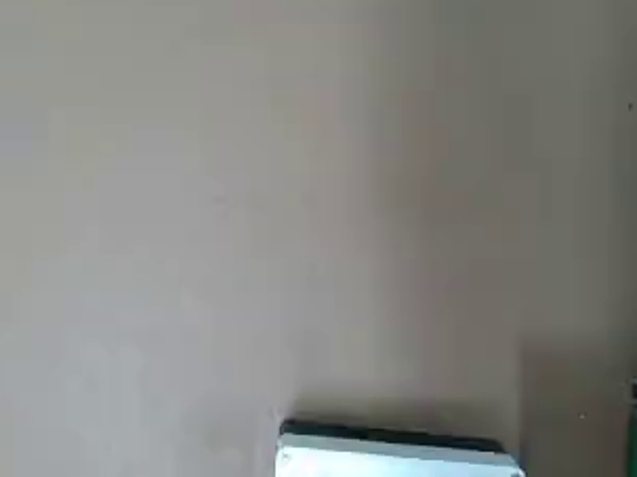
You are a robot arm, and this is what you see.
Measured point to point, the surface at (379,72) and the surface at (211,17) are 12.4 centimeters apart.
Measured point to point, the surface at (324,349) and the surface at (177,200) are 15.3 centimeters apart.
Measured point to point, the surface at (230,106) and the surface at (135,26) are 8.5 centimeters apart.
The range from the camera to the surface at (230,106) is 59.2 centimeters.
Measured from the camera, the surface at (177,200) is 59.4 centimeters away.
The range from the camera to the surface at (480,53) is 59.6 centimeters.
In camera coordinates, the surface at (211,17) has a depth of 59.0 centimeters.
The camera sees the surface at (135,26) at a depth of 58.8 centimeters.
